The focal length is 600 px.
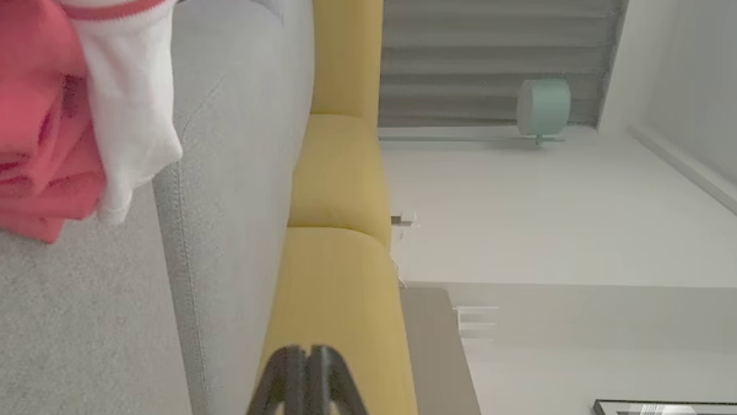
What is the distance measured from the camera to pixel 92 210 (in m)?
0.20

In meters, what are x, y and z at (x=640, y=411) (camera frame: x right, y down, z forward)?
(0.900, 0.674, 1.987)

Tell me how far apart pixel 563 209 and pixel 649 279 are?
0.64 meters

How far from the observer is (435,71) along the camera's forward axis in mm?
3912

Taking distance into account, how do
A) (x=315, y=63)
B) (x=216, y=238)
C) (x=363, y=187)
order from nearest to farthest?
(x=216, y=238) → (x=363, y=187) → (x=315, y=63)

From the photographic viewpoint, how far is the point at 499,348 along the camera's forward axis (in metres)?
2.27

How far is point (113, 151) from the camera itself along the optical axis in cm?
18.9

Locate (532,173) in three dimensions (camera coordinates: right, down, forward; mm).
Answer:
(836, -161, 3265)

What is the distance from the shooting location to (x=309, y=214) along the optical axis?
6.167ft

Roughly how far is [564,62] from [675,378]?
2294mm

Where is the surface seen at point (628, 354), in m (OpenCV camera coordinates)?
(0.979, 0.555, 2.304)

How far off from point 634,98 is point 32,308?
423.6 centimetres

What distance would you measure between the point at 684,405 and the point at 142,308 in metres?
2.15

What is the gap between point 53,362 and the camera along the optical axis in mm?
229

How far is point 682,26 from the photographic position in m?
3.74

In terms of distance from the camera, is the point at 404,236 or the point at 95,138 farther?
the point at 404,236

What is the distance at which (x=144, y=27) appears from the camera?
158 millimetres

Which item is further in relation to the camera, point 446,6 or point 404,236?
point 446,6

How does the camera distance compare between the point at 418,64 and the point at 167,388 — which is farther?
the point at 418,64

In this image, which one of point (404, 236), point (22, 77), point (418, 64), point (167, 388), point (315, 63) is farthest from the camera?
point (418, 64)

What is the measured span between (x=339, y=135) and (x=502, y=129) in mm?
1718

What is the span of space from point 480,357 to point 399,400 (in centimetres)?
114.3

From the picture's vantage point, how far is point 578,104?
159.58 inches
